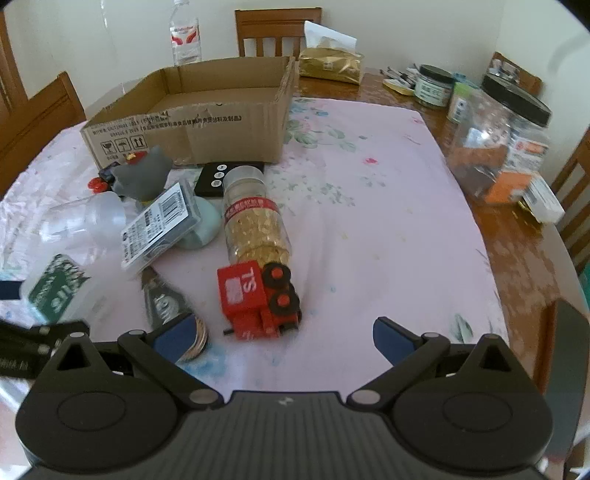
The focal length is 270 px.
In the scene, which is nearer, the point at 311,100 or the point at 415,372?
the point at 415,372

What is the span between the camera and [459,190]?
274 mm

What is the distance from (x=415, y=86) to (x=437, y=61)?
0.99 meters

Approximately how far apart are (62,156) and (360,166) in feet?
1.66

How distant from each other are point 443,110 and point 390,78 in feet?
0.60

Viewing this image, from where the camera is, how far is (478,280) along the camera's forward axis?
0.20m

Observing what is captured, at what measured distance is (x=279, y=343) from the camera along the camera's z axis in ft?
0.59

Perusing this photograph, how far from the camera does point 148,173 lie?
213 mm

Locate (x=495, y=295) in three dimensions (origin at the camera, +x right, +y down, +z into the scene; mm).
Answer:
(189, 38, 193)

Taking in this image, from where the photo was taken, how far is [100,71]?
1.06m

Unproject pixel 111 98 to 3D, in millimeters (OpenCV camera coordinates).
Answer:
(-467, -415, 541)

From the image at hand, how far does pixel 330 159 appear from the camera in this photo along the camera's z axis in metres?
0.30

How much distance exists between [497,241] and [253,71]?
456mm

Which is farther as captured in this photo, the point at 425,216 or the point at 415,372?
the point at 425,216

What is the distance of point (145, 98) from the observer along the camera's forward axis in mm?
369

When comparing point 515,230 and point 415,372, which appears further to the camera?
point 515,230

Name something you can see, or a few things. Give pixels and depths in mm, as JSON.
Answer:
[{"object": "red toy train", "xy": [257, 299], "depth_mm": 170}]

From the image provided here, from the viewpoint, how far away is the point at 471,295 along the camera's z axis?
19.4cm
